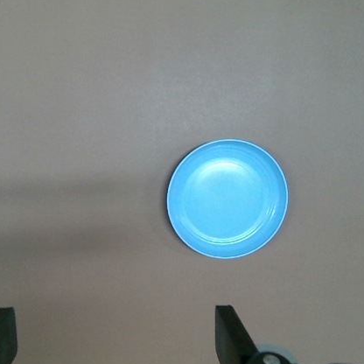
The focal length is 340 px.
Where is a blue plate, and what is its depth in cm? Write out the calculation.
Position in the image: (227, 198)
Edges: (166, 198), (288, 198)
Span in pixels = 288 - 166 = 122 px
Physical span ~ 19.7 cm
Distance = focal length * physical span / span in pixels = 340 * 19.7 / 122 = 54.9 cm
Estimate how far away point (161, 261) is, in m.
0.59
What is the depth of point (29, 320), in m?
0.60
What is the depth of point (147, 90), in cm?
54.7
